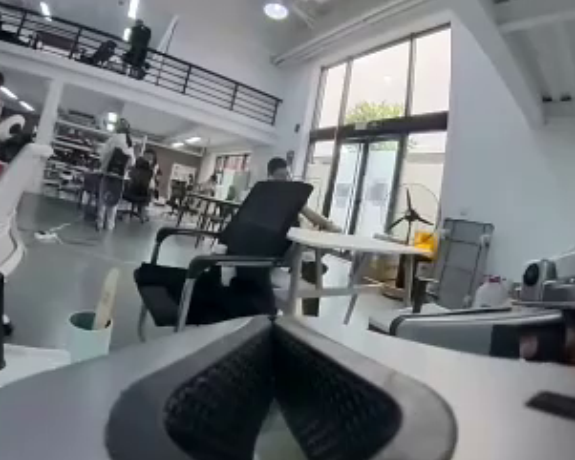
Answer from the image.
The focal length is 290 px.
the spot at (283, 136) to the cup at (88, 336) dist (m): 6.51
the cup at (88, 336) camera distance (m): 0.42
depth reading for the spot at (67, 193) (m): 4.52
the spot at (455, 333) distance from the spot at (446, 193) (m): 4.03
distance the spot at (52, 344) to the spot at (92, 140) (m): 4.86
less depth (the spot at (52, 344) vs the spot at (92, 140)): spot at (52, 344)
